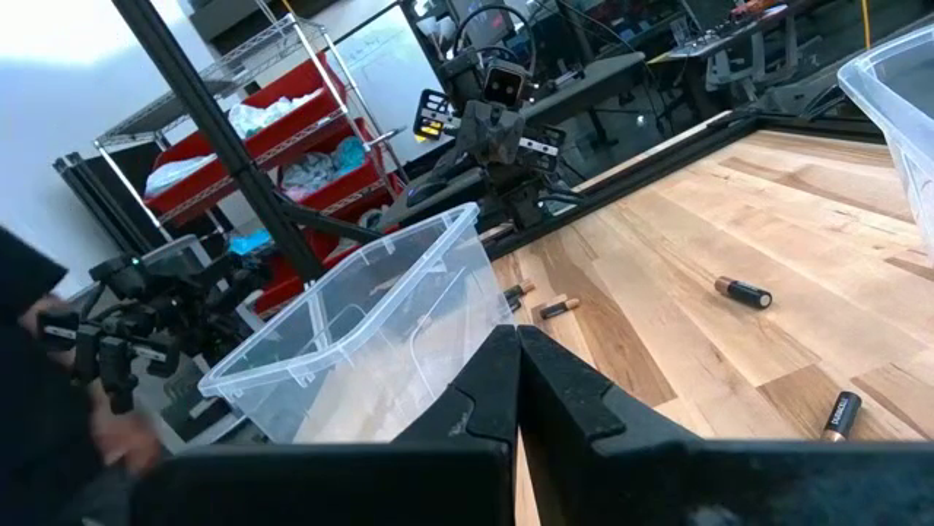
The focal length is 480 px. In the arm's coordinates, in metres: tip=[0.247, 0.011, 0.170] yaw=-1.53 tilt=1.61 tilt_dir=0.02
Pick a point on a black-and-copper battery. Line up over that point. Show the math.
Black-and-copper battery: at (734, 290)
Where the gripper would land: below the image
Error right in the image ≈ 0.136 m
Error up in the image ≈ 0.255 m
Image right, in the arm's axes = (cos(yaw), sin(yaw)) = (cos(-1.53), sin(-1.53)) = (0.041, -0.999)
Image up, in the arm's axes = (-sin(yaw), cos(yaw)) = (0.999, 0.041)
Move = error right * image right + error up * image up = 0.136 * (0.041, -0.999) + 0.255 * (0.999, 0.041) = (0.260, -0.125) m
Goal = tip + move = (0.247, 0.011) + (0.260, -0.125) = (0.507, -0.114) m
Distance to move = sqrt(0.260^2 + (-0.125)^2) = 0.288 m
Lined up before the move (within 0.02 m)? 0.288 >= 0.02, so no
